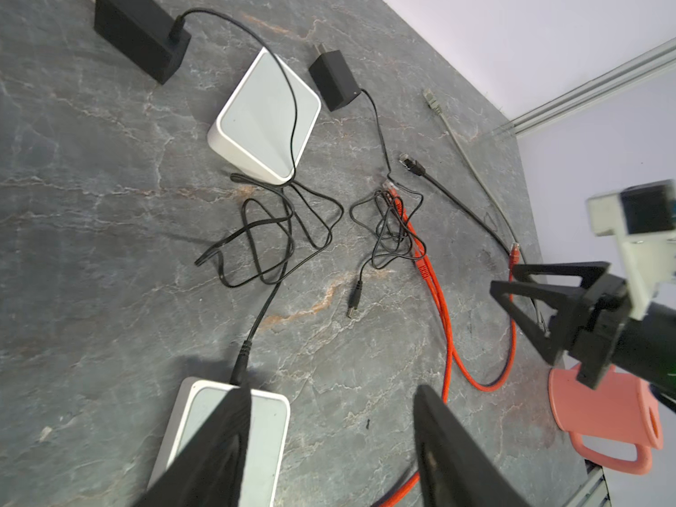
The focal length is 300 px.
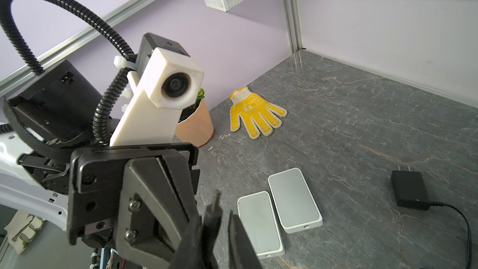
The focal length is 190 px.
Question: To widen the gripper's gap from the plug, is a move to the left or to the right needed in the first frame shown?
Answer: right

